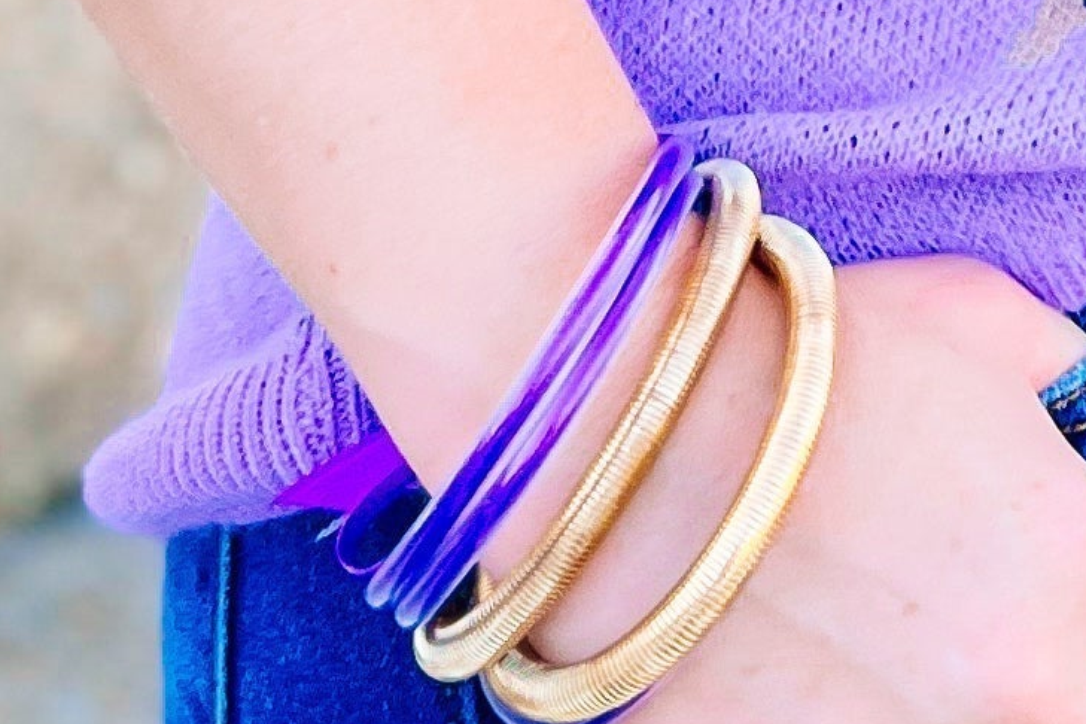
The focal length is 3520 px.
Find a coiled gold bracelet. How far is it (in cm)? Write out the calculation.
Position in the image: (727, 541)
Edges: (575, 723), (832, 271)
Size in pixels = sqrt((832 - 575)^2 + (723 - 271)^2) = 520 px
Actual size: about 6.5 cm
Depth = focal length * actual size / size in pixels = 3520 * 6.5 / 520 = 44.0 cm
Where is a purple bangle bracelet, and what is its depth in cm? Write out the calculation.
Position in the image: (513, 423)
Edges: (364, 593), (699, 175)
Size in pixels = sqrt((699 - 364)^2 + (593 - 175)^2) = 536 px
Actual size: about 6.7 cm
Depth = focal length * actual size / size in pixels = 3520 * 6.7 / 536 = 44.0 cm
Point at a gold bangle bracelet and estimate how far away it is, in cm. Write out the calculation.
Position in the image: (621, 449)
Edges: (461, 680), (756, 179)
Size in pixels = sqrt((756 - 461)^2 + (680 - 179)^2) = 581 px
Actual size: about 7.2 cm
Depth = focal length * actual size / size in pixels = 3520 * 7.2 / 581 = 43.6 cm
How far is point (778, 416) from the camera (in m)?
0.436
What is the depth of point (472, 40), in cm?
44.2
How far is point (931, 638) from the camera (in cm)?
44.2
